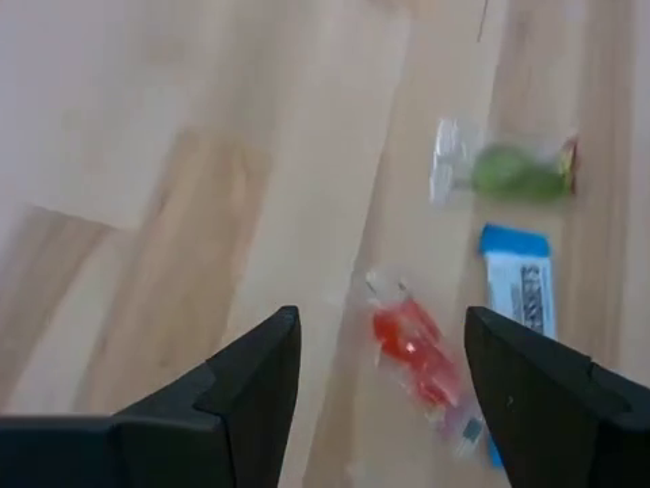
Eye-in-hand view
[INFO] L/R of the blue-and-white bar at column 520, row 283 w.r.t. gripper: Right
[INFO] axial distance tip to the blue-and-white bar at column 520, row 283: 7.3 cm
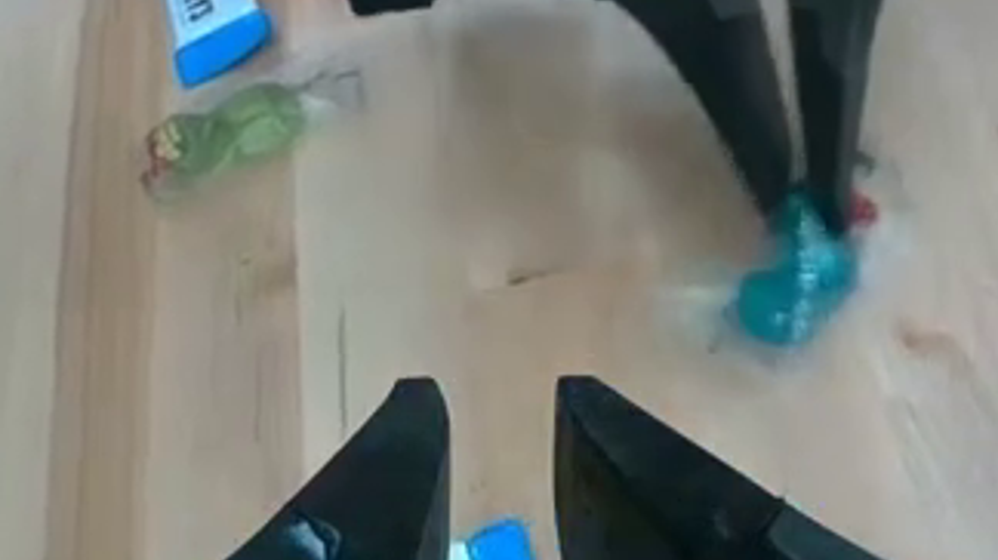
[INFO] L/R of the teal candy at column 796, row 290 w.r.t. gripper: Right
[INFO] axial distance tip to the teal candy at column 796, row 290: 10.7 cm
